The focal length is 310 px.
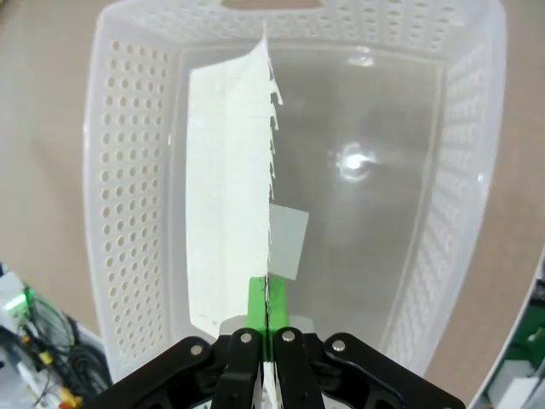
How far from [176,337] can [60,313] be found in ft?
1.932

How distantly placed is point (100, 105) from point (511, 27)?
0.263m

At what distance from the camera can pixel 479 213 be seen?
3.98 inches

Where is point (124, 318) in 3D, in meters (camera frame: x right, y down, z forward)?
(-0.118, 0.083, 0.214)

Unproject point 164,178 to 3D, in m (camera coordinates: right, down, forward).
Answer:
(-0.086, -0.027, 0.233)

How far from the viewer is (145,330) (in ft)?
0.788

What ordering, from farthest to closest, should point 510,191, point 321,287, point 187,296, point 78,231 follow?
1. point 78,231
2. point 187,296
3. point 321,287
4. point 510,191

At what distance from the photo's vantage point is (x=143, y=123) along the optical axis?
19.8cm

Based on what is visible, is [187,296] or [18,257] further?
[18,257]

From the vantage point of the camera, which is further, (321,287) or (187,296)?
(187,296)

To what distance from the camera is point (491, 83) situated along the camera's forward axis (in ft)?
0.289

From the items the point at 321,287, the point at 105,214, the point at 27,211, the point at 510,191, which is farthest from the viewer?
the point at 27,211

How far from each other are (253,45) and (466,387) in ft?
1.001

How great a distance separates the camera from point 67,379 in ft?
2.176

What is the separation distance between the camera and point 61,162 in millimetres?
285

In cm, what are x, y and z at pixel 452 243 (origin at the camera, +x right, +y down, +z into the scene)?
(7.9, 1.3, 12.1)

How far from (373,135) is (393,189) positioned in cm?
3.5

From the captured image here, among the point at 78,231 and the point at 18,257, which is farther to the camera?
the point at 18,257

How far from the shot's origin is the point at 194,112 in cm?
20.6

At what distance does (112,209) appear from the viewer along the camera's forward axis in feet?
0.619

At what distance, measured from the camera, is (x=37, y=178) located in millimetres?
312

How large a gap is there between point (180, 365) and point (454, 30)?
176 mm

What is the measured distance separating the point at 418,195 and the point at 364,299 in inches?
3.10
